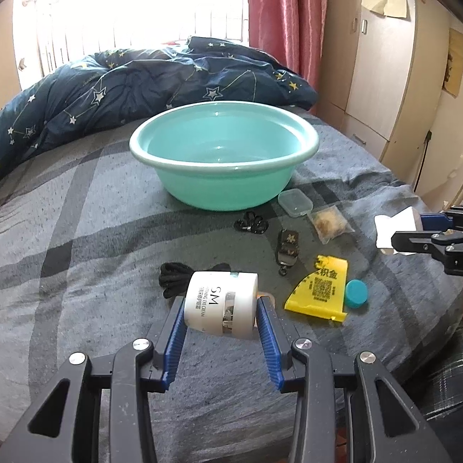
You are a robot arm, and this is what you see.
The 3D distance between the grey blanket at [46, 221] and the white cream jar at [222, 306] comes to 0.38 m.
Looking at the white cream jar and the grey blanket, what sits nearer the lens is the white cream jar.
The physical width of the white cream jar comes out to 0.04 m.
